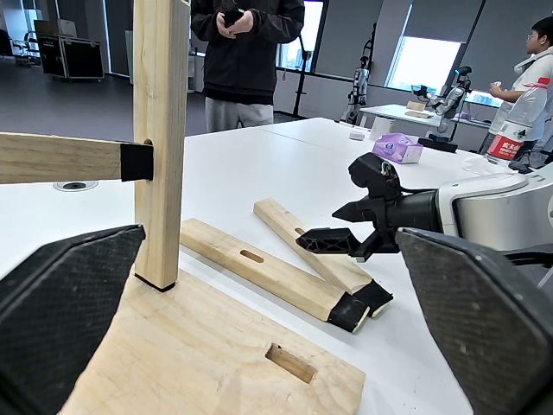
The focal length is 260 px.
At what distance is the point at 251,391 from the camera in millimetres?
169

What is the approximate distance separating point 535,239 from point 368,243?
0.12 m

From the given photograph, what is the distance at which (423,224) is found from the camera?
228mm

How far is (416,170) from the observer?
78.0 cm

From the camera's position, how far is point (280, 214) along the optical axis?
0.38m

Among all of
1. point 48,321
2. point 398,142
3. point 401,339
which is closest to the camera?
point 48,321

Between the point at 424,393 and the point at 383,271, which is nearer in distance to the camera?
the point at 424,393

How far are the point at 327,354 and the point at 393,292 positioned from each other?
0.14 m

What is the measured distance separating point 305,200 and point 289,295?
0.861ft

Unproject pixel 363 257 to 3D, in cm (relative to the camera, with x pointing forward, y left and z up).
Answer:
(26.0, -8.6, -3.5)

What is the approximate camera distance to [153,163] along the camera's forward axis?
0.636 feet

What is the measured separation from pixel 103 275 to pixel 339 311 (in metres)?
0.21

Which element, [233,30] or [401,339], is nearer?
[401,339]

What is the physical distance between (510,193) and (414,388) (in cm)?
16.4

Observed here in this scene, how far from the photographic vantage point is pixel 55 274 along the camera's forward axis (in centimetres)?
5.5

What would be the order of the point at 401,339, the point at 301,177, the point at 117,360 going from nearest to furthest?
the point at 117,360, the point at 401,339, the point at 301,177

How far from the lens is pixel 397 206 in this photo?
0.804 ft

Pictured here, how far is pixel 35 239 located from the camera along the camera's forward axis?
0.30 metres

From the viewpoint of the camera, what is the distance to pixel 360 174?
25.5 cm

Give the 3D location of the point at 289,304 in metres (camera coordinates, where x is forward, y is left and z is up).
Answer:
(0.260, -0.013, -0.083)

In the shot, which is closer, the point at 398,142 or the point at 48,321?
the point at 48,321

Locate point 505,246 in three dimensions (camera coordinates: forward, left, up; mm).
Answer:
(183, -160, -18)

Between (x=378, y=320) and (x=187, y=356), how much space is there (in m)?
0.18
